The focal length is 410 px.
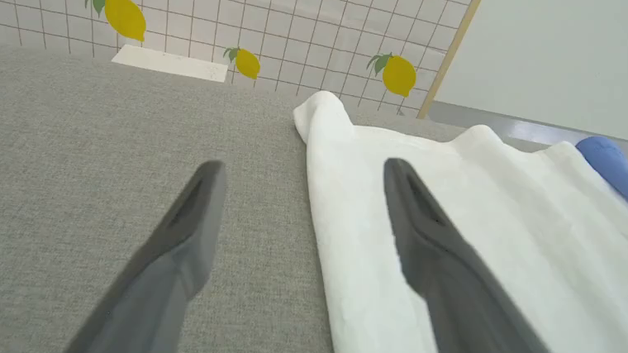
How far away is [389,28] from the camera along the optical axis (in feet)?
2.704

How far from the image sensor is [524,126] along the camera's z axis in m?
1.227

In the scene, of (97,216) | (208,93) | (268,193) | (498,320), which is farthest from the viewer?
(208,93)

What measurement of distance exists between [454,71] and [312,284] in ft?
3.335

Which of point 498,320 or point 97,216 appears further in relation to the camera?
point 97,216

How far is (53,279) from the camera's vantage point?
17.4cm

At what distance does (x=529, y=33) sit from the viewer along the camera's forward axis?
1036mm

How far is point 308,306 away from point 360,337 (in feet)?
0.092

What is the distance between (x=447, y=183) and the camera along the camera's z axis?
31.1cm

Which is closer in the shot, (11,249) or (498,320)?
(498,320)

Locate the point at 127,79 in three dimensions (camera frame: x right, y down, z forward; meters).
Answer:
(-0.159, -0.083, 0.329)

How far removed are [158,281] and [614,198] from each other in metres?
0.394

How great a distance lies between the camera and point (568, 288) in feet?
0.830

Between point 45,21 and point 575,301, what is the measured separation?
957mm

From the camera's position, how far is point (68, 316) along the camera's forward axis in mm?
165

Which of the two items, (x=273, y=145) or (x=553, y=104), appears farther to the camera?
(x=553, y=104)

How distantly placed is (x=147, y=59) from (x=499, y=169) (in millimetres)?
708

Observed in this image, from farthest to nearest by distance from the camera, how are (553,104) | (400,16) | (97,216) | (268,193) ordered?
(553,104) > (400,16) > (268,193) > (97,216)

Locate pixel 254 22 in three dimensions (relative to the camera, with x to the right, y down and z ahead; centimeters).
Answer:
(-12.0, -31.6, 79.6)

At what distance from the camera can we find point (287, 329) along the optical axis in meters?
0.186

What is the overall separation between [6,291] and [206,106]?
0.191 meters

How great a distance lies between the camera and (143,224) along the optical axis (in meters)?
0.208

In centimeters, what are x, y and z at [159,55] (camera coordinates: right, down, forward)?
(-32.5, -25.6, 81.6)
